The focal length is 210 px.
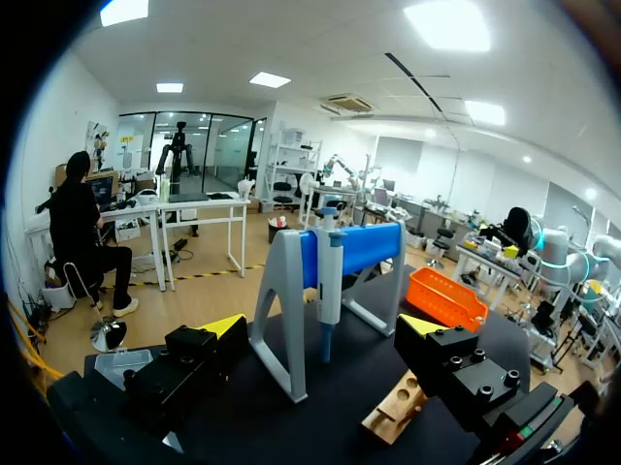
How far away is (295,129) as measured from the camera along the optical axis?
4.246 m

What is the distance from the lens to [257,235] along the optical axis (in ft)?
9.608

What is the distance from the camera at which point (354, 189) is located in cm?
293.8

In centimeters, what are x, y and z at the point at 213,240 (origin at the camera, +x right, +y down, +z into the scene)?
(-144.4, -2.7, 253.3)

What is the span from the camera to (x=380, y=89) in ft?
8.256

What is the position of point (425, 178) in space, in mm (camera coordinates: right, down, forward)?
(2871, -1755, 4937)

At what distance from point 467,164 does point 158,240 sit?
19.602ft

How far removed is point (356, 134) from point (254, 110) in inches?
122.03

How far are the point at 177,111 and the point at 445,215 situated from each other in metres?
6.884

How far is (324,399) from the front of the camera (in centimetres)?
28.3

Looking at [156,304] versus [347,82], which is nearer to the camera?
[156,304]

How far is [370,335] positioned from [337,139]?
5742 millimetres

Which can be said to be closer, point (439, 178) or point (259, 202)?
point (259, 202)

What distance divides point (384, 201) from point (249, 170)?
4.398 m

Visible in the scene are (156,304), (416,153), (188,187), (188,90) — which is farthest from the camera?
(416,153)

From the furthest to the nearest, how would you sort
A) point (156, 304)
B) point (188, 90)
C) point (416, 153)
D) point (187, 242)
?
1. point (416, 153)
2. point (188, 90)
3. point (187, 242)
4. point (156, 304)

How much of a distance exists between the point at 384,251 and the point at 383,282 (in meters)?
0.380

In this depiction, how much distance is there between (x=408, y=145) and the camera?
16.891ft

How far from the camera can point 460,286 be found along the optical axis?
58.3cm

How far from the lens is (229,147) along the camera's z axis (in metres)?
4.879

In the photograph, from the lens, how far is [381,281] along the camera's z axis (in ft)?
2.351

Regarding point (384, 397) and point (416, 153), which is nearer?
point (384, 397)

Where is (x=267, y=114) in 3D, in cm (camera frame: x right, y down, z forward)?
(-131.3, -316.4, 425.8)
